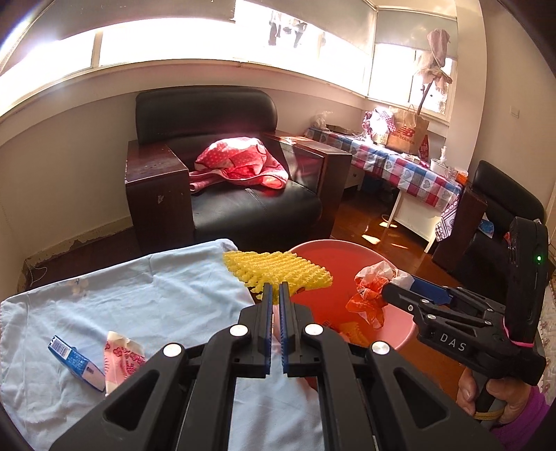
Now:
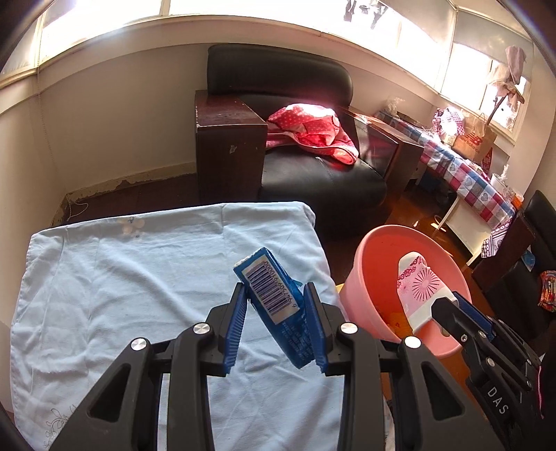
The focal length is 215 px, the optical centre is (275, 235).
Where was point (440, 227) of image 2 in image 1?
[390, 224]
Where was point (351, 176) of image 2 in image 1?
[283, 199]
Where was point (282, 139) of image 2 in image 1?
[211, 178]
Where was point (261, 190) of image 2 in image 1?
[196, 232]
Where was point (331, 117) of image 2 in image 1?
[255, 146]
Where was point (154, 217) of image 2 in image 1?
[95, 276]
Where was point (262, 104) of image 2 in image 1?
[190, 146]
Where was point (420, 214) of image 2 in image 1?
[367, 218]
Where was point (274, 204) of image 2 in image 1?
[195, 247]
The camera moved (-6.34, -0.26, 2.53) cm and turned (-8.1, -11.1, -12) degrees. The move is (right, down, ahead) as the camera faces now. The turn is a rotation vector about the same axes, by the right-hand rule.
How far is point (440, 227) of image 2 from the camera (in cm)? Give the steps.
In image 1: (390, 224)
Lens distortion: too large to triangulate
Depth by eye ≈ 123.9 cm
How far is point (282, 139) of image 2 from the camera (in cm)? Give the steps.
In image 1: (211, 178)
Lens distortion: too large to triangulate
Depth by eye ≈ 78.6 cm
